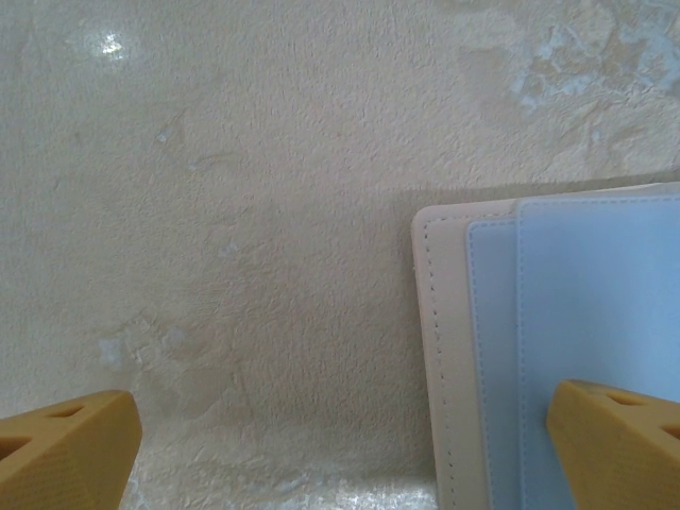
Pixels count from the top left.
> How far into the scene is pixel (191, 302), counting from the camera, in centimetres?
11.2 cm
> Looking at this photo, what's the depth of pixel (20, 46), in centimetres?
11.8 cm
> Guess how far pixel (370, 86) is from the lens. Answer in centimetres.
10.6 cm
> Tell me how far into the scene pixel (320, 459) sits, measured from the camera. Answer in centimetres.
10.8 cm
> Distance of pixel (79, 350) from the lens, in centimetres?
11.6 cm
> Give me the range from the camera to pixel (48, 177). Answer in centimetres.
11.7 cm
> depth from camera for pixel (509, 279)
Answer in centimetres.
9.9 cm
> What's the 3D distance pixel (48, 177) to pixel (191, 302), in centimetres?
5.6 cm
